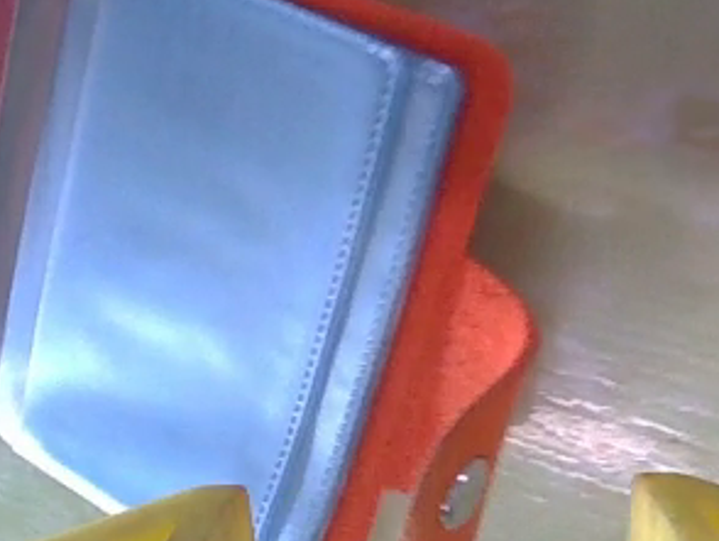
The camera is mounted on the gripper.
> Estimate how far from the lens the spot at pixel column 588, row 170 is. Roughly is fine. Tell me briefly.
About 14 centimeters from the camera.
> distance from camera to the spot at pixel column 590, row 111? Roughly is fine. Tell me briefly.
Estimated at 14 centimeters.
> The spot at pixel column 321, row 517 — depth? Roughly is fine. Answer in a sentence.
It's about 16 centimeters away.
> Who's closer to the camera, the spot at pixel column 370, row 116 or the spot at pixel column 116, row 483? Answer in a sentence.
The spot at pixel column 370, row 116 is closer to the camera.
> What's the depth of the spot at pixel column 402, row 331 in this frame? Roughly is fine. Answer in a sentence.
The spot at pixel column 402, row 331 sits about 14 centimeters away.
